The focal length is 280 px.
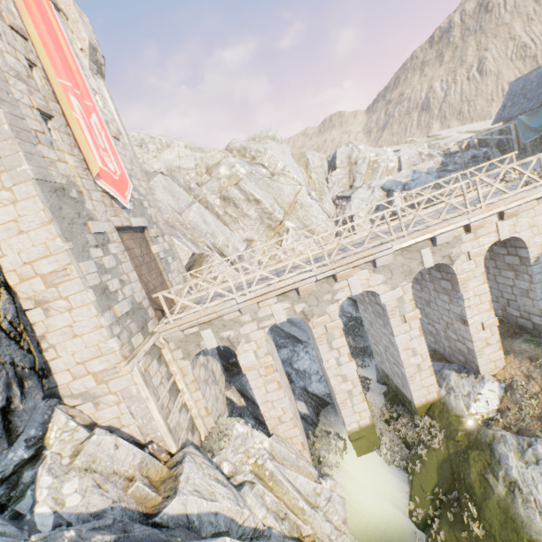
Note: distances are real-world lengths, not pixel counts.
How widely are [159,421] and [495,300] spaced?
15.4 metres

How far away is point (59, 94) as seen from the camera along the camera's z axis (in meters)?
9.37

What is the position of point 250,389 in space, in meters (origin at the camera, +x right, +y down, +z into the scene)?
(-1.03, 5.92, 14.32)

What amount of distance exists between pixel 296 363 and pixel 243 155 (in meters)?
23.4

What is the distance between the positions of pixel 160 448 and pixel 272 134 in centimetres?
3325

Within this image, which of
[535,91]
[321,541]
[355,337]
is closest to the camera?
[321,541]

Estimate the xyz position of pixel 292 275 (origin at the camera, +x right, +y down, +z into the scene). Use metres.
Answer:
(0.85, 0.17, 10.90)

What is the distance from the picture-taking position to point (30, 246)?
7418mm

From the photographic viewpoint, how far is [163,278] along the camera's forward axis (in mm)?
13607

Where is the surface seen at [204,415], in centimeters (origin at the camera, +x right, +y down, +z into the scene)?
(-262, 569, 1128)

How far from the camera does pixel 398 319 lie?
36.3ft

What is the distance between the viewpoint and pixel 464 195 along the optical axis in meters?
10.1

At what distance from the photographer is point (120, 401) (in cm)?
829

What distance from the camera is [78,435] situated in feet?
23.5

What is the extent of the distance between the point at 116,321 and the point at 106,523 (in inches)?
183

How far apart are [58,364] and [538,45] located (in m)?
101

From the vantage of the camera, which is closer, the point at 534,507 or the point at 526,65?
the point at 534,507

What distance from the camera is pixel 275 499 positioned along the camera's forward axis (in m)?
9.44

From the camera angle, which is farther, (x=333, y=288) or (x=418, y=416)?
(x=418, y=416)

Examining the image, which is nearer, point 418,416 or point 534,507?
point 534,507

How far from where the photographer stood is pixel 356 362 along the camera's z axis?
57.9 ft

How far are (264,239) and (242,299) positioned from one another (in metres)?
15.7

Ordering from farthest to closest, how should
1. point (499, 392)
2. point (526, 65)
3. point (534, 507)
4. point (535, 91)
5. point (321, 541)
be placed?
1. point (526, 65)
2. point (535, 91)
3. point (499, 392)
4. point (321, 541)
5. point (534, 507)
